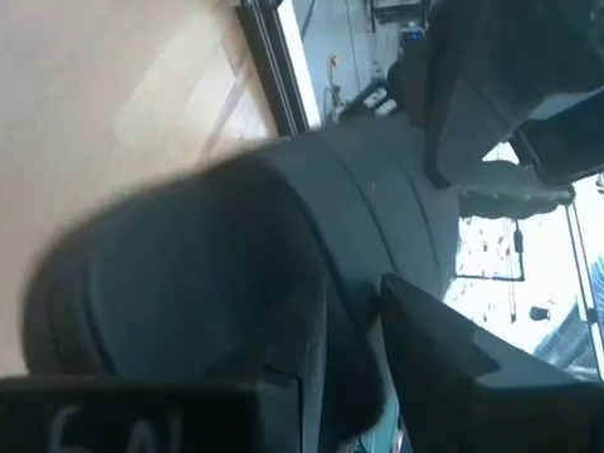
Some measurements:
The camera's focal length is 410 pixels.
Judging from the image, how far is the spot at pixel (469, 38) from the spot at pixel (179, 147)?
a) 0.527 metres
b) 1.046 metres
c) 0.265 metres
c
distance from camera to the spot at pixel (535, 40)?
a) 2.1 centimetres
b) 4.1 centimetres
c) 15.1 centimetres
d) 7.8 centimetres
c
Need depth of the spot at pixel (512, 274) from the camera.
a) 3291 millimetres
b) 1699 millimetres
a
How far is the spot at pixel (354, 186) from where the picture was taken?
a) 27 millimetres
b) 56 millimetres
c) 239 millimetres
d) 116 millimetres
d
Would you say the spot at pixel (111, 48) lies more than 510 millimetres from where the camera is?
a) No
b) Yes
a
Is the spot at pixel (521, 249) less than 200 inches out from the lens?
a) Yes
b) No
a
